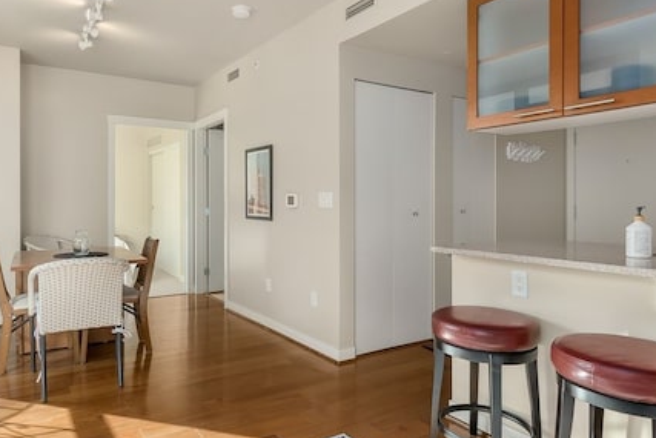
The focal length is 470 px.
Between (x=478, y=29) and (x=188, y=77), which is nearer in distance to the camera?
(x=478, y=29)

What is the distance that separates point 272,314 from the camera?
430 cm

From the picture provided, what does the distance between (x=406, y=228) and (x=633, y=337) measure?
6.85ft

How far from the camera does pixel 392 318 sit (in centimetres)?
385

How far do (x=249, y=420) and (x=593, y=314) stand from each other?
68.5 inches

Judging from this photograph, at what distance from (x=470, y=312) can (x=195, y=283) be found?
4298mm

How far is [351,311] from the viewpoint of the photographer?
11.7 ft

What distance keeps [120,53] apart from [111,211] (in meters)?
1.75

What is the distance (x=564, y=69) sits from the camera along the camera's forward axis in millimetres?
2299

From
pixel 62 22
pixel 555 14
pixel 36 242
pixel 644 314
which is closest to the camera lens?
pixel 644 314

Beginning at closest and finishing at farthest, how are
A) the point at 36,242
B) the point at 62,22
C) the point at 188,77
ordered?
the point at 62,22, the point at 36,242, the point at 188,77

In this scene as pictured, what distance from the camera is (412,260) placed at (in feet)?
13.0

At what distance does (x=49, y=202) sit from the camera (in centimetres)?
473

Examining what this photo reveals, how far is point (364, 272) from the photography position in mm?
3652

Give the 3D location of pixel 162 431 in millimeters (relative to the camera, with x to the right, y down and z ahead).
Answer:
(-857, 1089, 2351)

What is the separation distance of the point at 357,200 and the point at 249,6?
1.67m

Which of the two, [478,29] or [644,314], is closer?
[644,314]

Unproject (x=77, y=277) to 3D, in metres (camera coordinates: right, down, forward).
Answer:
(-1.53, 0.36, 2.72)

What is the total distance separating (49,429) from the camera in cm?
230

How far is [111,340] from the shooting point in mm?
3858

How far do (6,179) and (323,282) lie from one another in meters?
3.16

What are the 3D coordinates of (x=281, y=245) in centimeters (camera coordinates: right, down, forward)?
(-42, 23, 416)

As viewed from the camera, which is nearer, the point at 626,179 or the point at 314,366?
the point at 314,366
